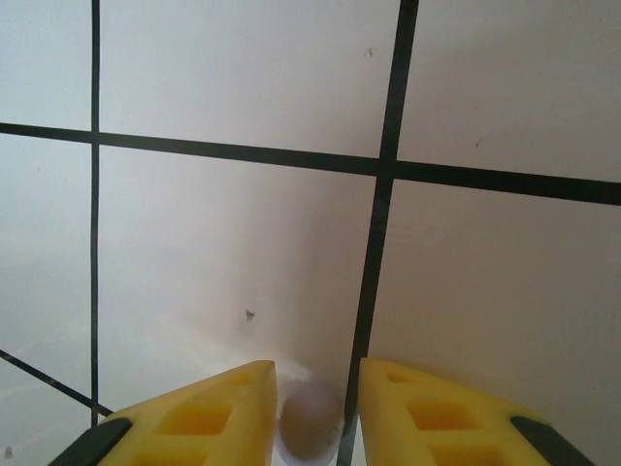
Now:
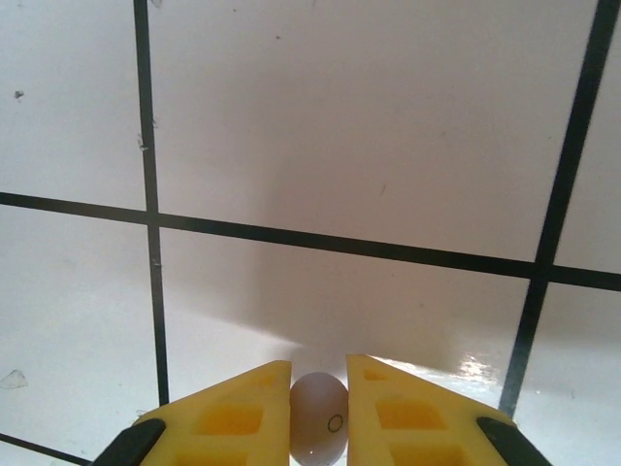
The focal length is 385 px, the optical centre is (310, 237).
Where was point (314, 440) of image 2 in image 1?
moved
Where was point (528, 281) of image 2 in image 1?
moved
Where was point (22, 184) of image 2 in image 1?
out of view
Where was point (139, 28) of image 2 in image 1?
out of view
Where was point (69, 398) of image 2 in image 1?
out of view
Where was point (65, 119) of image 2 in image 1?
out of view
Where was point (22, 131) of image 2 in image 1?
out of view
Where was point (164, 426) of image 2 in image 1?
on the gripper
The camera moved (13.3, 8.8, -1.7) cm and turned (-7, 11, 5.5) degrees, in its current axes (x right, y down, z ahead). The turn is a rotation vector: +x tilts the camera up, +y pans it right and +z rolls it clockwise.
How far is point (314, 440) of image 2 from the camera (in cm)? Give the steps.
Same point in image 1: it moved, so can't triangulate
Depth ≈ 8.9 cm
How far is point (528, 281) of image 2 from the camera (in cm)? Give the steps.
Same point in image 1: it moved, so can't triangulate
Depth ≈ 8.6 cm
